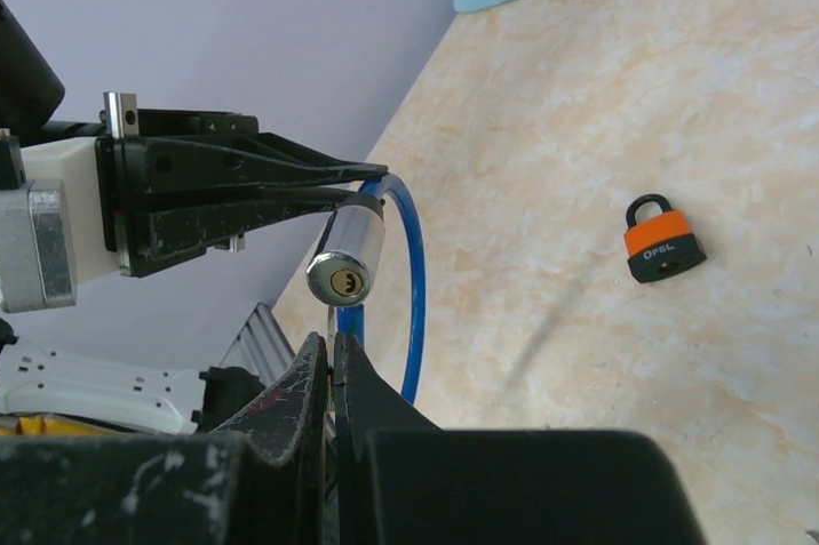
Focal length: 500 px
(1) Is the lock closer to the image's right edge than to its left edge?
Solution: Yes.
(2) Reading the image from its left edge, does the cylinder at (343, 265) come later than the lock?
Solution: No.
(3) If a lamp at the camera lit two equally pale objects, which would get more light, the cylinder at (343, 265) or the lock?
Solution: The cylinder.
